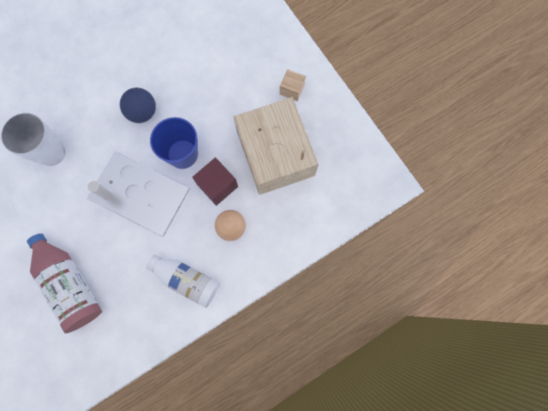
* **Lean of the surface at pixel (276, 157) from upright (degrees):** 90
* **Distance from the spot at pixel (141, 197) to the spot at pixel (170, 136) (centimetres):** 12.6
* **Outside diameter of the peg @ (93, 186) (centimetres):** 2.0
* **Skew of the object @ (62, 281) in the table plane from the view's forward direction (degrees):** 33
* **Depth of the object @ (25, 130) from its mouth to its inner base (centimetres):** 10.2
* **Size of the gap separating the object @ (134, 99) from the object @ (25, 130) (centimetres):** 12.3
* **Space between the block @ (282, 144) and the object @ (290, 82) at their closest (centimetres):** 2.8
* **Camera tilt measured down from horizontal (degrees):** 77
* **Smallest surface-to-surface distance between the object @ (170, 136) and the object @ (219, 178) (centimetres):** 2.7
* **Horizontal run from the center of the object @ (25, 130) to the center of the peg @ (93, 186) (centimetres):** 14.5
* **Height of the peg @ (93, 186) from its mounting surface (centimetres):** 6.7
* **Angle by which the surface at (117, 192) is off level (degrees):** 0
